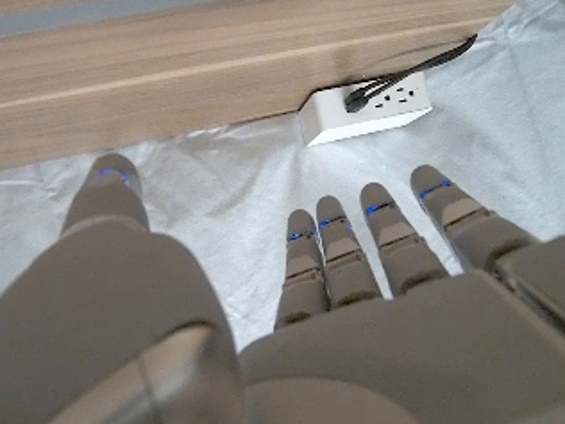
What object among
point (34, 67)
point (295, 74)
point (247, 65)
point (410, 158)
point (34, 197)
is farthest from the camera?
point (410, 158)

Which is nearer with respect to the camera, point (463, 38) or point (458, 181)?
point (463, 38)

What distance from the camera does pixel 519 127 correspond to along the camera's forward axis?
1.758ft

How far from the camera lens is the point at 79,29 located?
0.22 metres

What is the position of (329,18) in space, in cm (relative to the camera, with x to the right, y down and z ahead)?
(3.5, -13.4, 30.0)

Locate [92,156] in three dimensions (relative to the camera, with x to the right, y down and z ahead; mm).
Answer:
(-231, -62, 462)

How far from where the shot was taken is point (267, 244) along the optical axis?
48.1 centimetres

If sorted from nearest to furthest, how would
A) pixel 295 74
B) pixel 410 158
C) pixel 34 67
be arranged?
pixel 34 67 < pixel 295 74 < pixel 410 158

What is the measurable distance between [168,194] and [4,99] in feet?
0.69

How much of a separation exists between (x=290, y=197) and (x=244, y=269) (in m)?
0.10

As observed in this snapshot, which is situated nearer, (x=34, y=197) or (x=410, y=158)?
(x=34, y=197)

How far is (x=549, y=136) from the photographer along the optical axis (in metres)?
0.53

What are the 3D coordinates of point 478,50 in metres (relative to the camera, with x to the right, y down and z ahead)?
(0.252, -0.193, 0.533)

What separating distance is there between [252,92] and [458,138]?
11.41 inches

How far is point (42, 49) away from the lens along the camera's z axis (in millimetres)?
233

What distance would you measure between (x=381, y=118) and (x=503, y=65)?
0.652 feet

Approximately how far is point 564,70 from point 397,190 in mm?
251

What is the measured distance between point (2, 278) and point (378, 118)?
0.46m

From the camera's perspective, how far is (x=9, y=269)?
1.395ft

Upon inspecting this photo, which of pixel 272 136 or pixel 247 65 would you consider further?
pixel 272 136

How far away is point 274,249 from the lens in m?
0.48

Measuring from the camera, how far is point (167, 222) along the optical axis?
1.523ft

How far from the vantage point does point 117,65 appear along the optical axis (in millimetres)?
277
